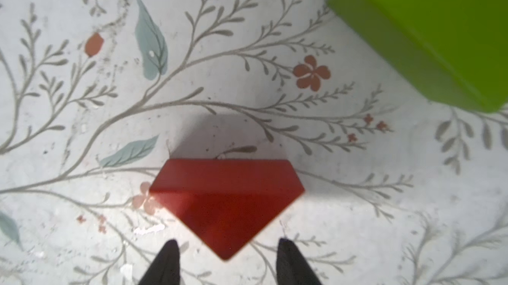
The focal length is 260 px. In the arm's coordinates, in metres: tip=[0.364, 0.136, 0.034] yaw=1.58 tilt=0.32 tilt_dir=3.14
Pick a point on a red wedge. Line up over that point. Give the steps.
Red wedge: at (226, 206)
Where the gripper would land: (233, 255)
Gap right in the image ≈ -0.003 m
Gap up in the image ≈ 0.019 m
Image right, in the arm's axes = (cos(yaw), sin(yaw)) = (cos(1.58), sin(1.58)) = (-0.009, 1.000)
Image up, in the arm's axes = (-sin(yaw), cos(yaw)) = (-1.000, -0.009)
Move = gap right · image right + gap up · image up = -0.003 · (-0.009, 1.000) + 0.019 · (-1.000, -0.009) = (-0.019, -0.003) m
Goal = tip + move = (0.364, 0.136) + (-0.019, -0.003) = (0.345, 0.133) m
Length of the move = √((-0.019)² + (-0.003)²) = 0.019 m
Lined up before the move (within 0.02 m)? 0.019 < 0.02, so yes
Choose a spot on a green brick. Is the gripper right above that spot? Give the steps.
Green brick: at (444, 3)
Where the gripper would land: (233, 255)
Gap right in the image ≈ 0.065 m
Gap up in the image ≈ 0.082 m
Image right, in the arm's axes = (cos(yaw), sin(yaw)) = (cos(1.58), sin(1.58)) = (-0.009, 1.000)
Image up, in the arm's axes = (-sin(yaw), cos(yaw)) = (-1.000, -0.009)
Move = gap right · image right + gap up · image up = 0.065 · (-0.009, 1.000) + 0.082 · (-1.000, -0.009) = (-0.083, 0.064) m
Goal = tip + move = (0.364, 0.136) + (-0.083, 0.064) = (0.281, 0.200) m
Length of the move = √((-0.083)² + 0.064²) = 0.105 m
Lined up (within 0.02 m)? 0.105 ≥ 0.02, so no
